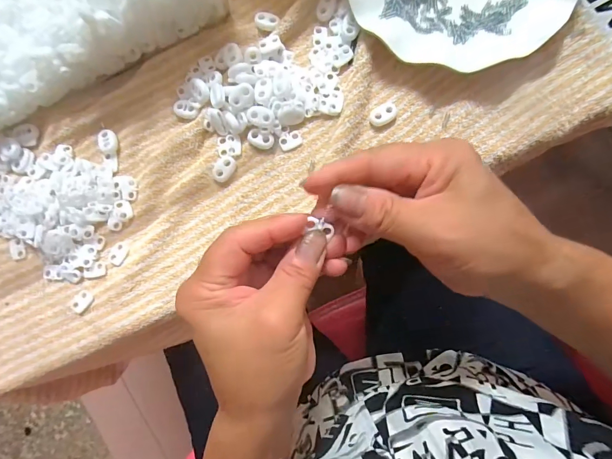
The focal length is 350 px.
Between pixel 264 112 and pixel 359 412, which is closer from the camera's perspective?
pixel 359 412

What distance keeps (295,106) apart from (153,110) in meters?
0.126

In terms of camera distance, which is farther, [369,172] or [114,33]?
[114,33]

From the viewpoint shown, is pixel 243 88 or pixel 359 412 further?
pixel 243 88

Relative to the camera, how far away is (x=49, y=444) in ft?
2.586

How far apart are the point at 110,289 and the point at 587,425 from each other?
1.116 feet

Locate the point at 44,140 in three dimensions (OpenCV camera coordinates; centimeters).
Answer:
(-23.0, -7.8, 30.8)

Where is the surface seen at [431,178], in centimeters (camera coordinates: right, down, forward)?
(6.3, -2.6, 17.7)

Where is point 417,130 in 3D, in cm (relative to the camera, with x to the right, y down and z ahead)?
(9.1, -8.1, 28.9)

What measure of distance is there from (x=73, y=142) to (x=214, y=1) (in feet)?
0.556

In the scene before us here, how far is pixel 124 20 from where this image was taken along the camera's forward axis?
25.9cm

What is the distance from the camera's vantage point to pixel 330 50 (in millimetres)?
299

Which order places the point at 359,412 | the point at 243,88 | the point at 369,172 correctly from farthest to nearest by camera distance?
the point at 243,88 > the point at 359,412 > the point at 369,172

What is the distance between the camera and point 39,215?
287mm

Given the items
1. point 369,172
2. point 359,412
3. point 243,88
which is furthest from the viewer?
point 243,88

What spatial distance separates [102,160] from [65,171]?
0.032 meters

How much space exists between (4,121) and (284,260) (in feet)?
0.916

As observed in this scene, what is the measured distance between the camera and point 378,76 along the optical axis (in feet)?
0.974

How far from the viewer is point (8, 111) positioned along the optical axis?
11.24 inches

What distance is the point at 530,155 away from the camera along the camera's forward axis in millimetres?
293

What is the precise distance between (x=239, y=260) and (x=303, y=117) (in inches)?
6.32

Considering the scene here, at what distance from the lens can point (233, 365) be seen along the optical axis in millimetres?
170

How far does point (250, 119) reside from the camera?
0.284m
